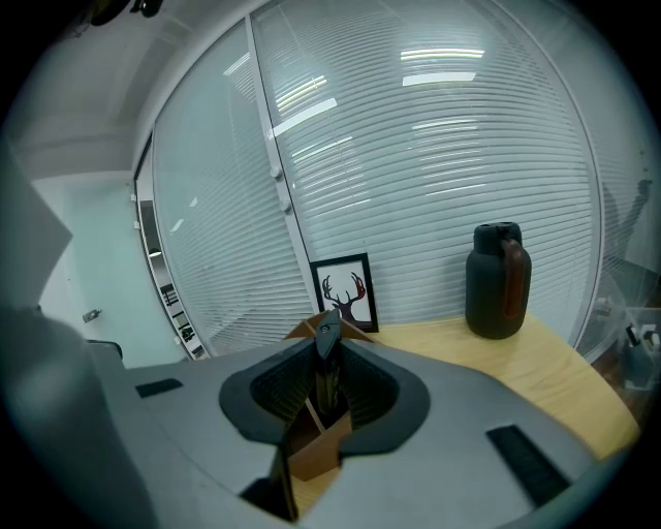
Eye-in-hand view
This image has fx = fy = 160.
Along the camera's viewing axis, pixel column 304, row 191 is 40.7 centimeters out.
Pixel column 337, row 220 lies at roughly 40.1 centimeters from the camera.
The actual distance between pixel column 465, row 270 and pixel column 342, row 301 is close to 32.9 centimeters.
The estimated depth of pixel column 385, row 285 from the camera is 40.1 centimeters.
